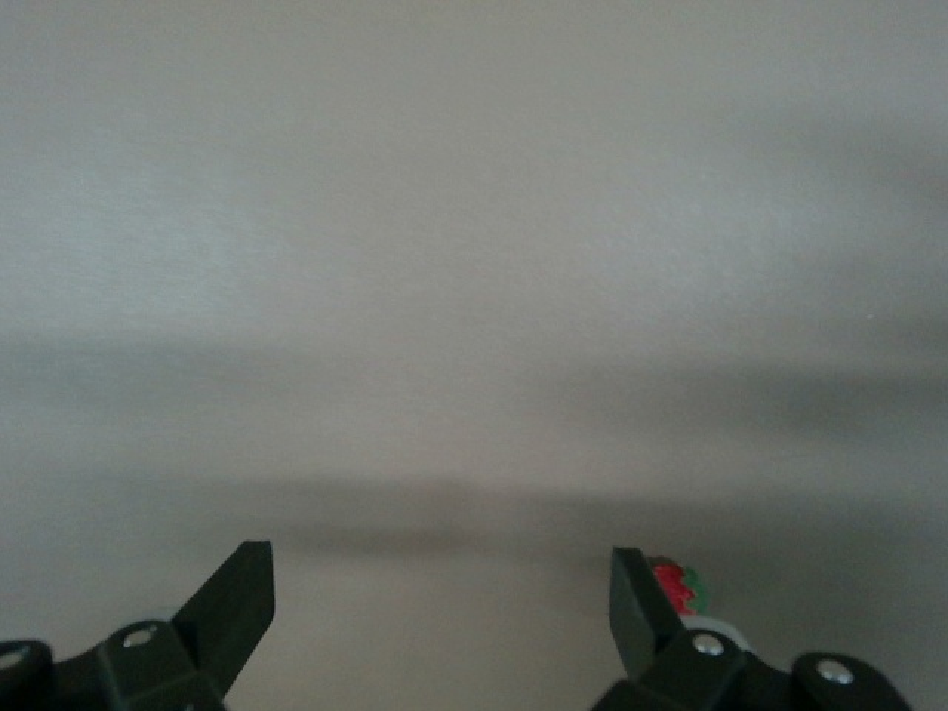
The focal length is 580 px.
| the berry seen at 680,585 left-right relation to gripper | right |
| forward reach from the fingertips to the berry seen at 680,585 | 4 in |
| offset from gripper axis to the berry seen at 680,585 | right by 4 in, then down by 2 in |
